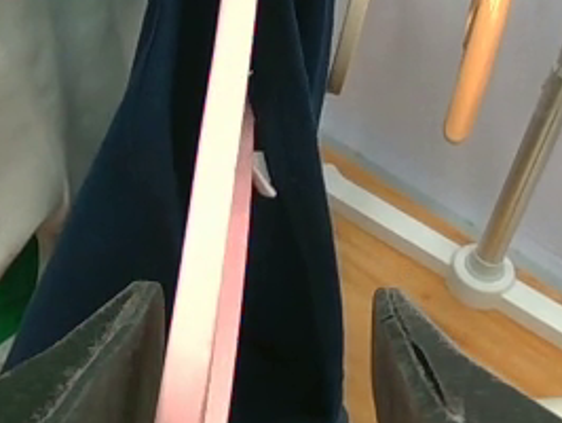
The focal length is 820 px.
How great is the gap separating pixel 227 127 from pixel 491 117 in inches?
25.94

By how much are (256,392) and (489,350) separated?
418 millimetres

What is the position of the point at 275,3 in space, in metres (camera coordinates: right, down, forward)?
(-0.001, -0.055, 0.216)

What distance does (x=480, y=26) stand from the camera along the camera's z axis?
310mm

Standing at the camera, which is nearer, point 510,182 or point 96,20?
point 96,20

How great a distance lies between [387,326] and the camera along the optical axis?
5.08 inches

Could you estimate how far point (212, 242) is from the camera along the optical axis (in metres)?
0.130

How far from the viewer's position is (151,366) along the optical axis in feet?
0.461

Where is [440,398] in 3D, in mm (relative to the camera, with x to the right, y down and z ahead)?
(18, 21, 94)

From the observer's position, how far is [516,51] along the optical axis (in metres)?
0.712

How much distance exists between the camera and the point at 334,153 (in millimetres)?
872

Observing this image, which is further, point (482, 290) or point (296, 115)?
point (482, 290)

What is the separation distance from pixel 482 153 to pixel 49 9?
510mm

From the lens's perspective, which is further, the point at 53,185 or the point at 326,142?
the point at 326,142

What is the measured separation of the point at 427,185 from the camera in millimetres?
844

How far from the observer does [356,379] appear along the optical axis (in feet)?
2.148

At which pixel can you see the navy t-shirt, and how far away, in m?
[298, 79], 0.231 m

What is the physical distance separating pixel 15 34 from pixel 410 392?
0.304 meters
